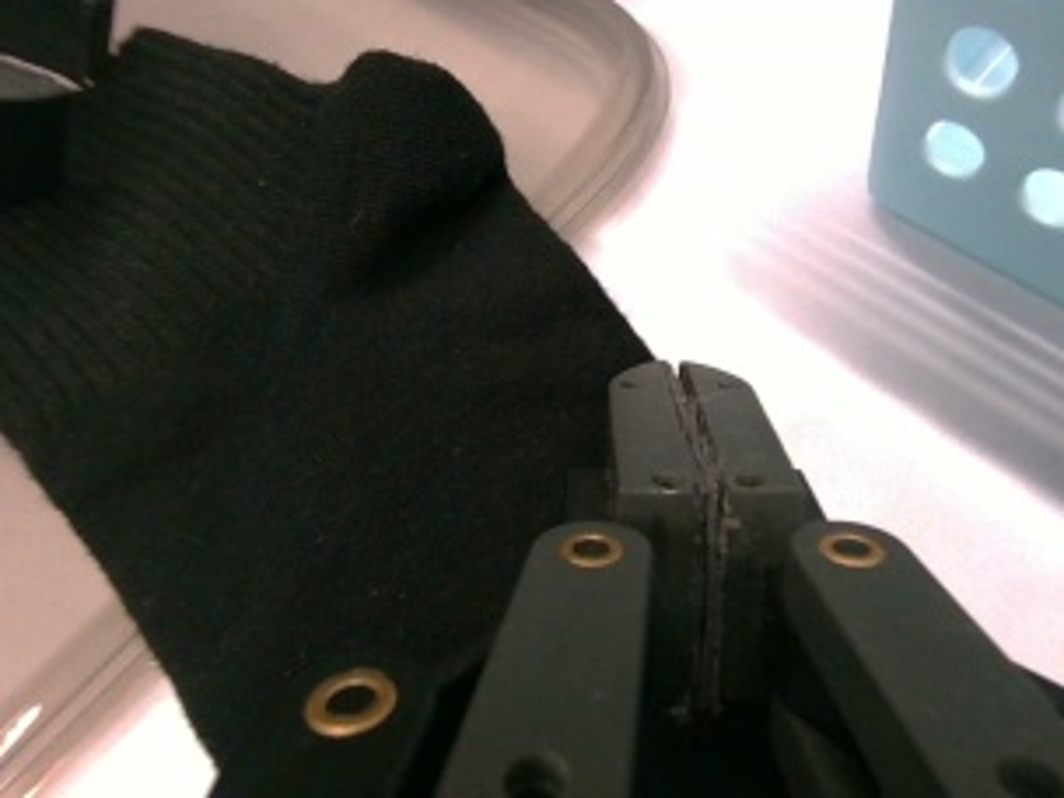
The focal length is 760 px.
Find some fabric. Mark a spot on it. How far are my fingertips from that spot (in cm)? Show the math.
Where the fingertips would meet: pixel (667, 422), depth ≈ 11.2 cm
Fabric: pixel (281, 337), depth ≈ 11.4 cm
Ahead = object depth − fingertip depth = 11.4 − 11.2 = 0.2 cm
Right of the fingertips ≈ -5.8 cm
Down from the fingertips ≈ -1.3 cm
Straight-line distance = √(ahead² + right² + down²) = √(0.2² + (-5.8)² + (-1.3)²) = 5.9 cm
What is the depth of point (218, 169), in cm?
12.8
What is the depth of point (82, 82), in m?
0.142
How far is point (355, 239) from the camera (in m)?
0.115
